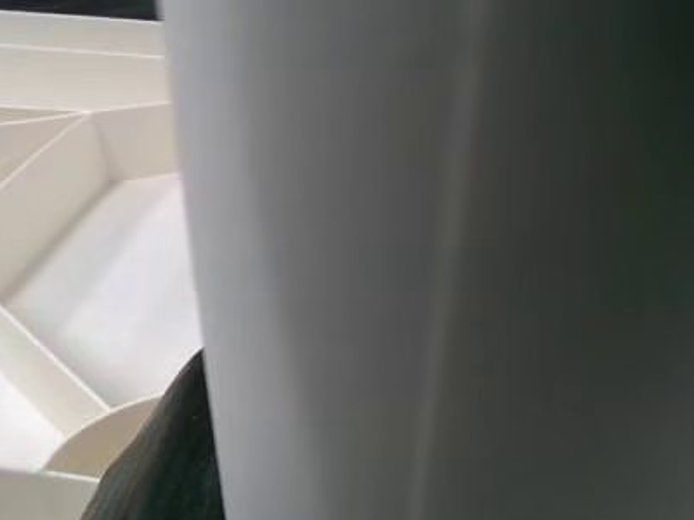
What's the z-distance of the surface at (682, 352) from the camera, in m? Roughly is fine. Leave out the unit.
0.05
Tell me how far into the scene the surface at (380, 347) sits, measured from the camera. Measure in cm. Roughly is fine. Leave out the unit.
5
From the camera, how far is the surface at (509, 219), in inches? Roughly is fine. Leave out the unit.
2
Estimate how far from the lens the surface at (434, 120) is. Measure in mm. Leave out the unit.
46
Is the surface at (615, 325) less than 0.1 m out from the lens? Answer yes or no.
Yes
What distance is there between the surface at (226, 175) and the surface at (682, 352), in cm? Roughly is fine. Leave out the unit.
4
